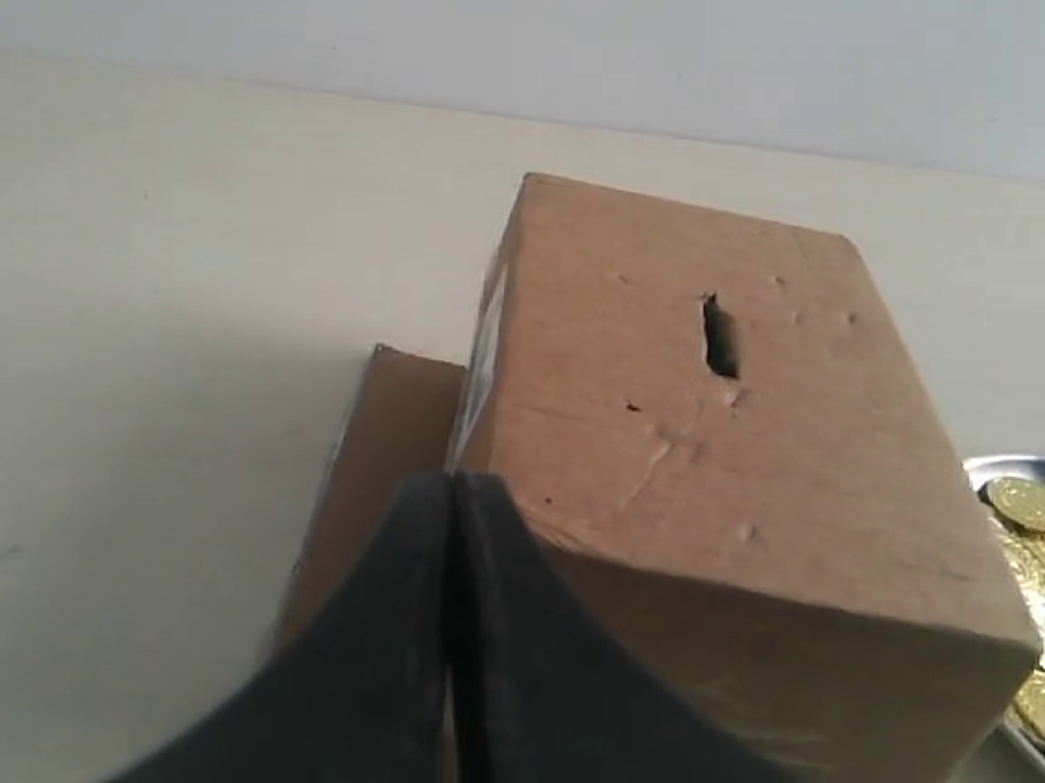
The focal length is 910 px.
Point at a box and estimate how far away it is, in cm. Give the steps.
Location: (695, 396)
Edge pixels: (514, 210), (996, 715)
Apparent size = √((996 − 514)² + (715 − 210)²) = 698 px
Real size ≈ 20.8 cm
Distance = focal length × real size / apparent size = 910 × 20.8 / 698 = 27.1 cm
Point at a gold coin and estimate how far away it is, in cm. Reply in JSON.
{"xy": [1018, 497], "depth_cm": 39.9}
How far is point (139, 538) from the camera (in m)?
0.324
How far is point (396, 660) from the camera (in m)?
0.074
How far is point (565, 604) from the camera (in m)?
0.085
